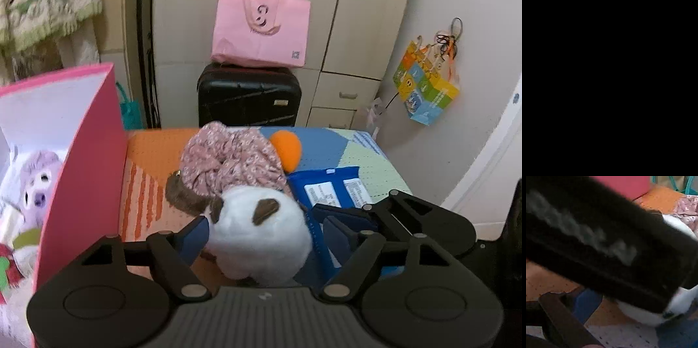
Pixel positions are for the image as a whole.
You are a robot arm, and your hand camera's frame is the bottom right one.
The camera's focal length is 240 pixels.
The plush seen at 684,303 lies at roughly 5.8in from the camera.
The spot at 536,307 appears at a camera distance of 3.5in.
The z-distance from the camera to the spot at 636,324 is 7.0in.
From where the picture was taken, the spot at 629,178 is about 11.8in away.
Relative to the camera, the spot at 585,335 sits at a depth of 2.7in.
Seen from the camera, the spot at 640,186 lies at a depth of 12.7in.
